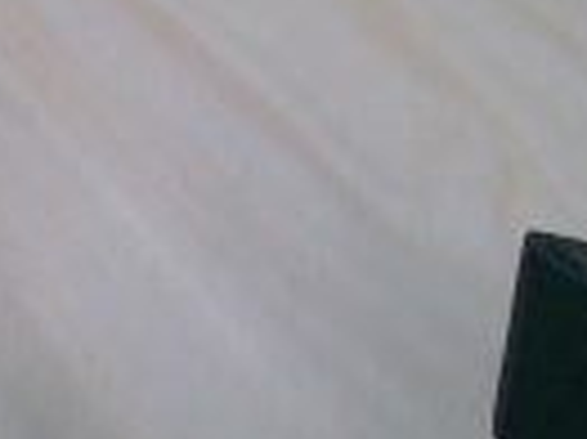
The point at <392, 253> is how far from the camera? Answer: Depth: 18.8 centimeters.
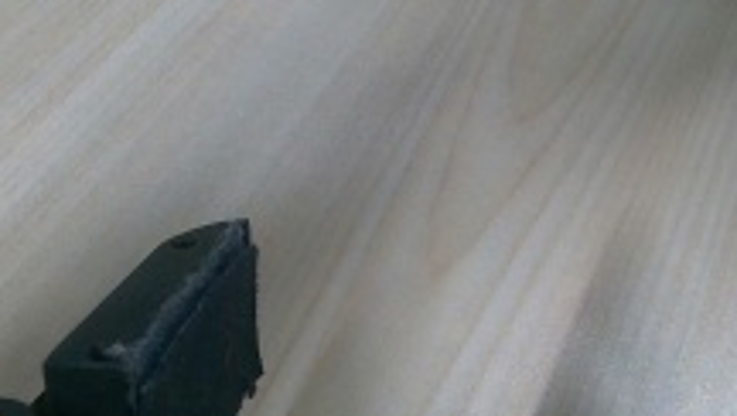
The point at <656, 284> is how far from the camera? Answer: Depth: 13.3 centimeters.
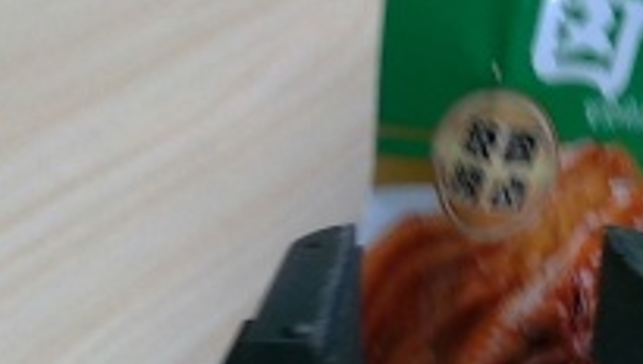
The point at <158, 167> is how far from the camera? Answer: Depth: 25.5 centimeters.
